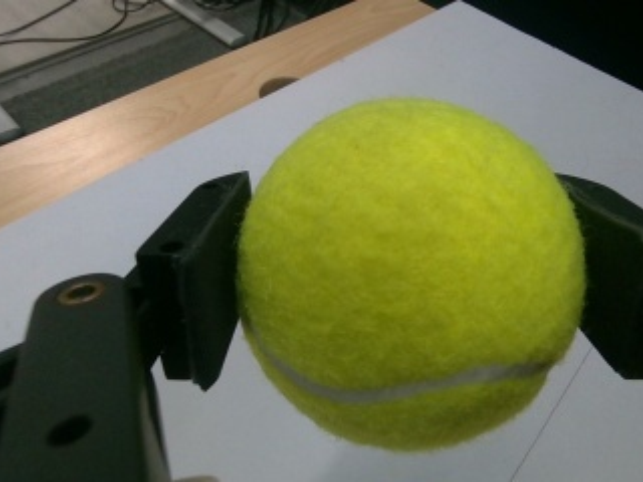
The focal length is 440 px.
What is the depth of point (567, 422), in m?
0.223
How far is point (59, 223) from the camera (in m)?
0.267
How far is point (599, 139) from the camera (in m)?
0.372
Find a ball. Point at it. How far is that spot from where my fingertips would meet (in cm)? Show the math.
Where the fingertips would meet: at (388, 222), depth ≈ 10.8 cm
Ball: at (410, 272), depth ≈ 7.0 cm
Ahead = object depth − fingertip depth = 7.0 − 10.8 = -3.8 cm
Right of the fingertips ≈ 0.2 cm
Down from the fingertips ≈ 1.0 cm
Straight-line distance = √(ahead² + right² + down²) = √((-3.8)² + 0.2² + 1.0²) = 3.9 cm
